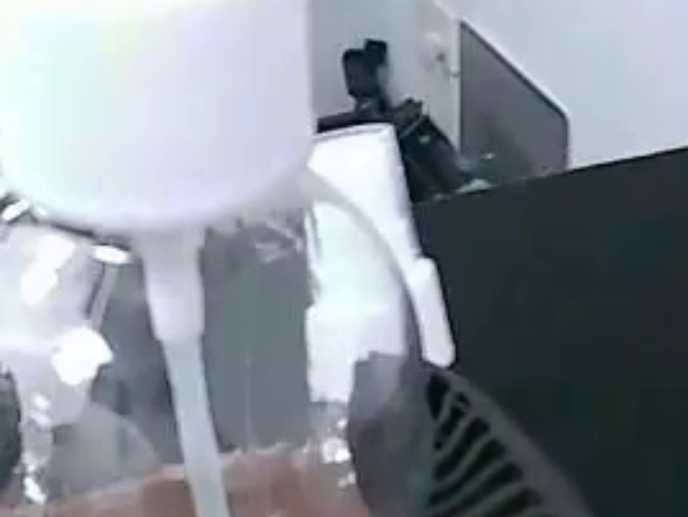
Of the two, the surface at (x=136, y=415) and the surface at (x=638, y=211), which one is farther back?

Probably the surface at (x=638, y=211).

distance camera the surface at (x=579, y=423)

Close to 33.5 centimetres.

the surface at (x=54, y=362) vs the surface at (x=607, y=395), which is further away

The surface at (x=607, y=395).

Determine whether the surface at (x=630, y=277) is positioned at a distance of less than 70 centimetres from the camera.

Yes.

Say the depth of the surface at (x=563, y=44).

It's roughly 97.2 centimetres from the lens.

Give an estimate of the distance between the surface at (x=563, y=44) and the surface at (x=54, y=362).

Straight line: 91.7 centimetres.

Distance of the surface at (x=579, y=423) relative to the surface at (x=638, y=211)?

Just about 10.5 centimetres.

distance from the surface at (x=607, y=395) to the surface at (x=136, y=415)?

About 26.4 centimetres.

